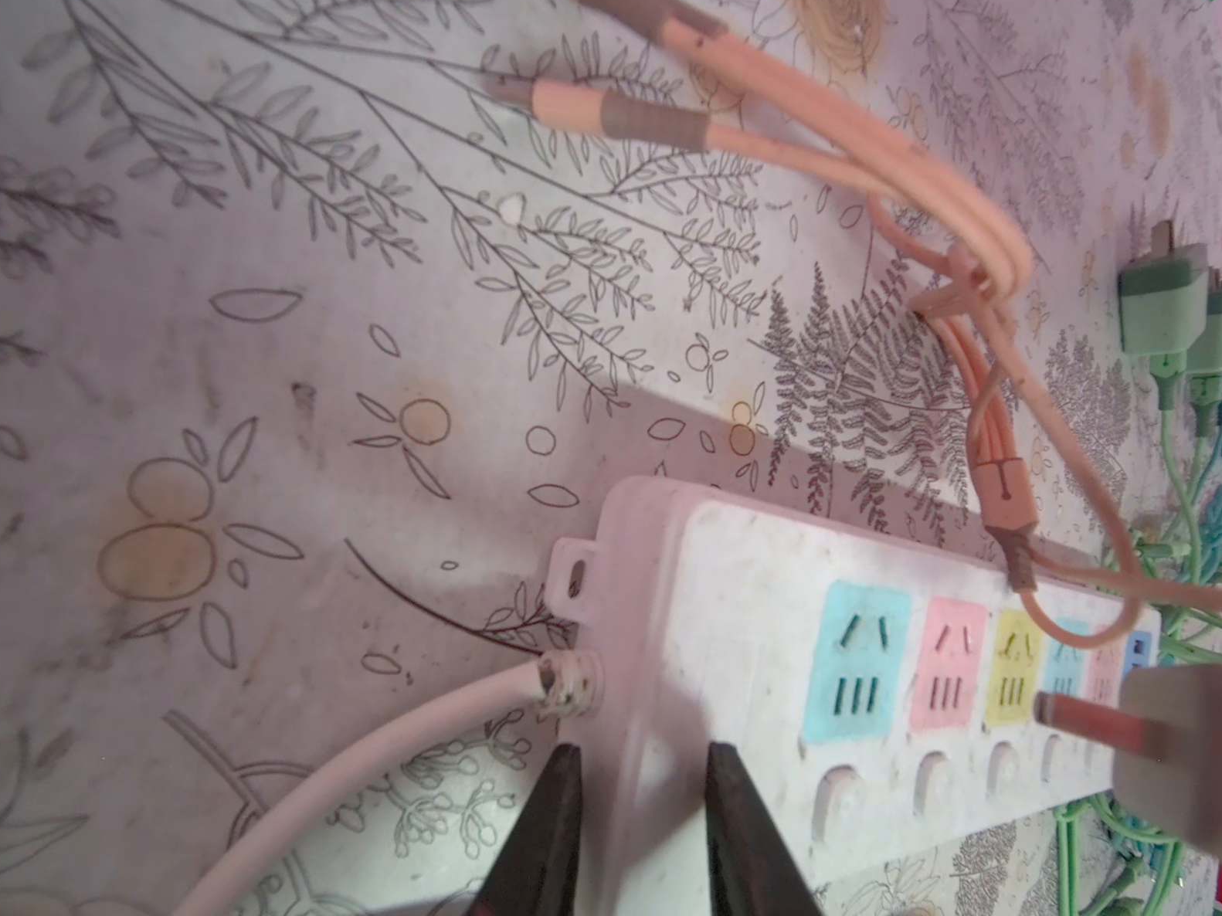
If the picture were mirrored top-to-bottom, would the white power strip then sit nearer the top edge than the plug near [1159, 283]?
yes
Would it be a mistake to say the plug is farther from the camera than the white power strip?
no
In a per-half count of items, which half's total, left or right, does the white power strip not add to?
left
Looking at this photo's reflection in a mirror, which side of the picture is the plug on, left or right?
left
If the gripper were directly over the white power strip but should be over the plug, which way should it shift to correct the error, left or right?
right
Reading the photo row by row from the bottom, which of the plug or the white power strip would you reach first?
the white power strip
